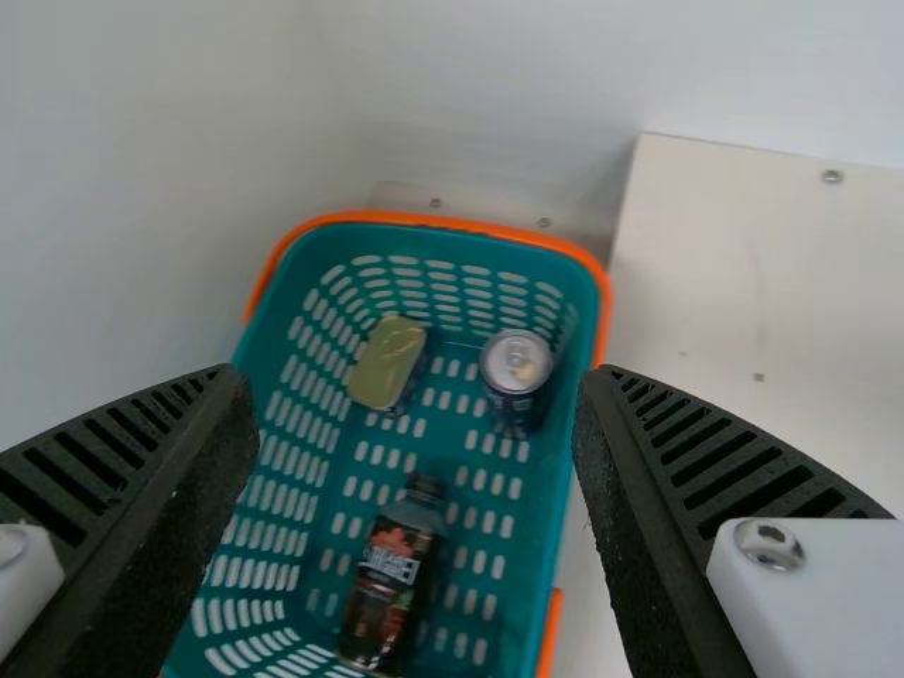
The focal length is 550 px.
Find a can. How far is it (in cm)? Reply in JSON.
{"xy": [516, 370], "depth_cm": 43.0}
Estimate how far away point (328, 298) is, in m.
0.507
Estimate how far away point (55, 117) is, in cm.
33.2
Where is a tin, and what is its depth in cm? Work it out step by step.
Position in the image: (387, 362)
Edge pixels: (371, 406), (411, 319)
Size in the image = sqrt((411 - 371)**2 + (406 - 319)**2) = 96 px
Actual size ~ 9.9 cm
Depth = focal length * actual size / size in the image = 550 * 9.9 / 96 = 56.7 cm
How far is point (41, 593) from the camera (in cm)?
6.3
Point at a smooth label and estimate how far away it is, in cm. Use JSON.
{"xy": [391, 565], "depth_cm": 45.9}
